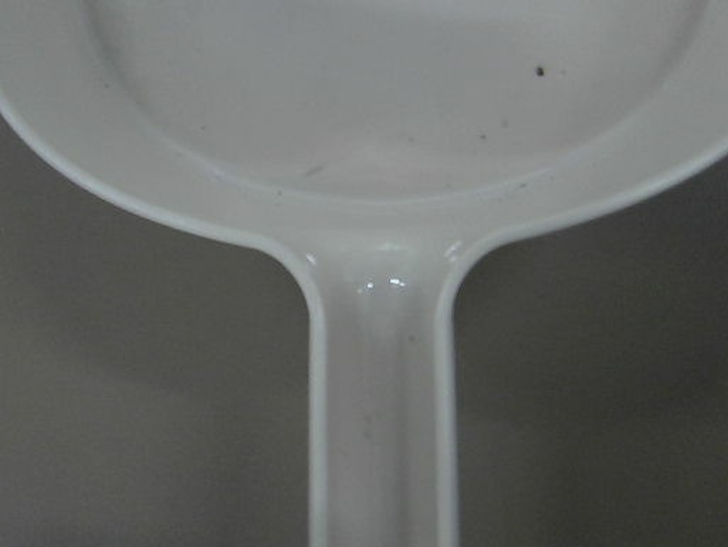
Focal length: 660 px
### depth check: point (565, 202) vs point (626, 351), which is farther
point (626, 351)

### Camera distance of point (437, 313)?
roughly 15.0 centimeters

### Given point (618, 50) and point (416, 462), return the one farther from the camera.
point (618, 50)

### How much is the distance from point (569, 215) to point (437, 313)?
roughly 3.6 centimeters

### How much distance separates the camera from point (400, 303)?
roughly 15.5 centimeters

